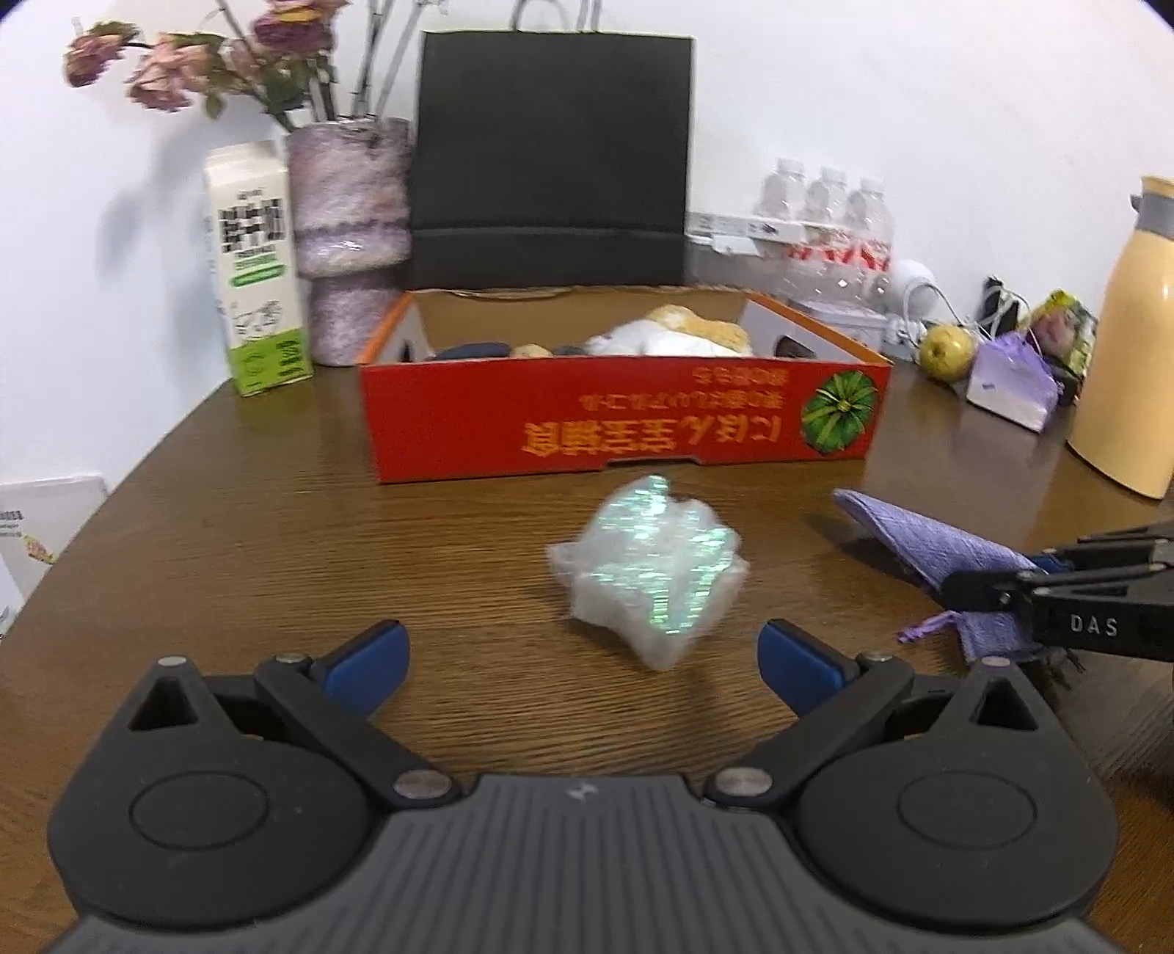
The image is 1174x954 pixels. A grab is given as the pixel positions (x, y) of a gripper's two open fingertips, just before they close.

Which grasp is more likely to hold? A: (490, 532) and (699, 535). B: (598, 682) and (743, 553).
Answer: B

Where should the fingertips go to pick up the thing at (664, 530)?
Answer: [[531, 580], [761, 597]]

